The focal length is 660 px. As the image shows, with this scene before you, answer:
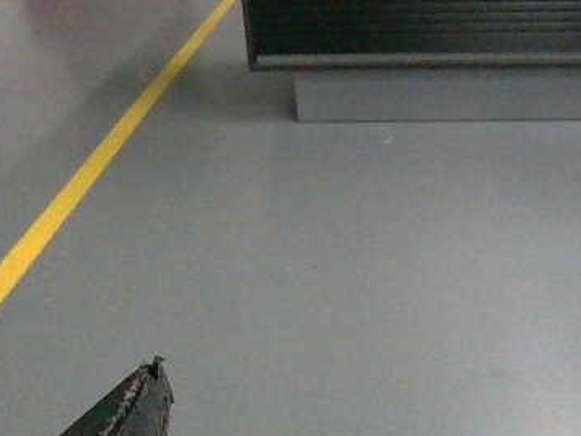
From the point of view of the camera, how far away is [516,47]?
153.0 centimetres

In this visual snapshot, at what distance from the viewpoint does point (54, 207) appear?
137.2 centimetres

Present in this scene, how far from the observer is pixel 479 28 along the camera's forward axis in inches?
59.95

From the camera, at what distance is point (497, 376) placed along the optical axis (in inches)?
33.58

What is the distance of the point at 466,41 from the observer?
1541 millimetres

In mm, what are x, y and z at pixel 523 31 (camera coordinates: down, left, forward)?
(-444, -550, 1511)

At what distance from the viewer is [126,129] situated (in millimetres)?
1694

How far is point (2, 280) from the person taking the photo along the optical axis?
1169 millimetres

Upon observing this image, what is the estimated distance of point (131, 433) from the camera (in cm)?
8.8

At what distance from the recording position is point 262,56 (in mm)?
1627
